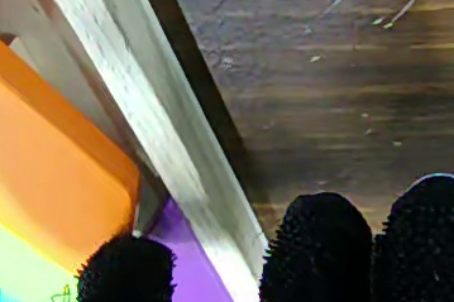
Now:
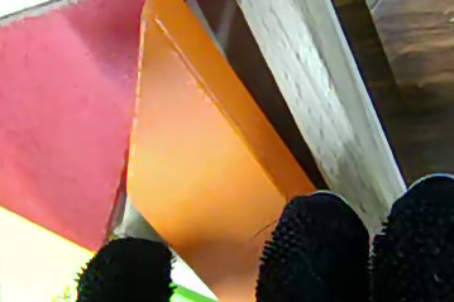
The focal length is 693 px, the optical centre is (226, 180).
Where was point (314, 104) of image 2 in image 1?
[115, 62]
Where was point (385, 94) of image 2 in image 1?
[189, 56]
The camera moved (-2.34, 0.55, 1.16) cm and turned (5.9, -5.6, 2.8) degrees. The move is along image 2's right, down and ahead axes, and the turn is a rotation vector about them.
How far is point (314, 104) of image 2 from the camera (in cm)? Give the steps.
Same point in image 1: (115, 62)
Lens distortion: small
Without the rotation = (115, 62) rotated by (-5.9, 5.6, -2.8) degrees = (181, 139)
Disparity in x = 181 − 314 = -133 px
Pixels from centre = 181 − 226 = -45 px
Depth = (focal length × move right − pixels from centre × move ahead) ÷ disparity = (693 × (-2.34) − (-45) × 1.16) ÷ (-133) = (-1621.62 − (-52.2)) ÷ (-133) = -1569.42 ÷ (-133) = 11.8 cm
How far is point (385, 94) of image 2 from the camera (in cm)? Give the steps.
Same point in image 1: (189, 56)
Lens distortion: small
Without the rotation = (189, 56) rotated by (-5.9, 5.6, -2.8) degrees = (253, 129)
Disparity in x = 253 − 385 = -132 px
Pixels from centre = 253 − 226 = 27 px
Depth = (focal length × move right − pixels from centre × move ahead) ÷ disparity = (693 × (-2.34) − 27 × 1.16) ÷ (-132) = (-1621.62 − 31.32) ÷ (-132) = -1652.94 ÷ (-132) = 12.5 cm
